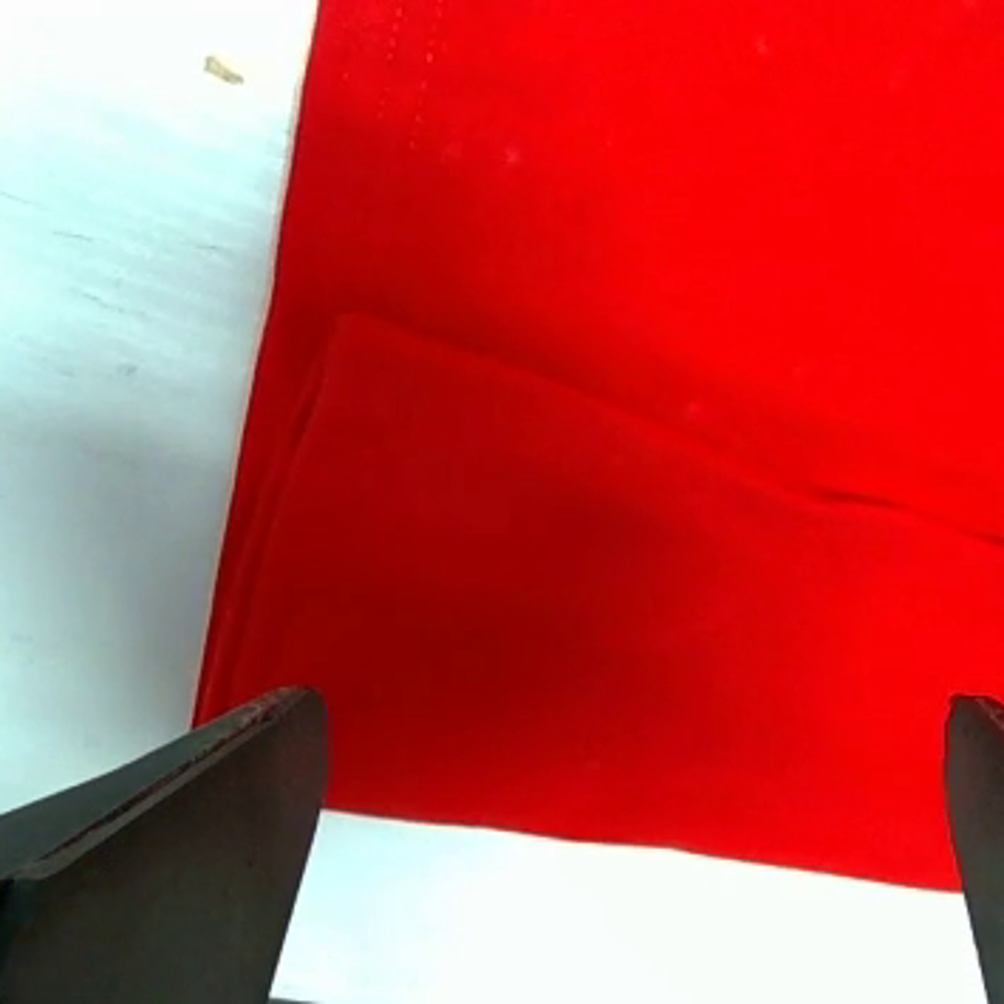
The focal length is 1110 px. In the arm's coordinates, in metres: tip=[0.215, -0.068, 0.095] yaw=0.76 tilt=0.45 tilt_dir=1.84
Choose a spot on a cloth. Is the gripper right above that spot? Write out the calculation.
Cloth: pixel (824, 320)
Going straight down, the gripper lands at: (549, 480)
Error right in the picture: about 0.056 m
Error up in the picture: about 0.030 m
Picture right, in the arm's axes = (cos(yaw), sin(yaw)) = (cos(0.76), sin(0.76)) = (0.725, 0.689)
Picture up, in the arm's axes = (-sin(yaw), cos(yaw)) = (-0.689, 0.725)
Move = error right * picture right + error up * picture up = 0.056 * (0.725, 0.689) + 0.030 * (-0.689, 0.725) = (0.020, 0.060) m
Target = tip + move = (0.215, -0.068) + (0.020, 0.060) = (0.235, -0.008) m
Length of the move = sqrt(0.020^2 + 0.060^2) = 0.063 m
Lined up (within 0.02 m)? 0.063 >= 0.02, so no
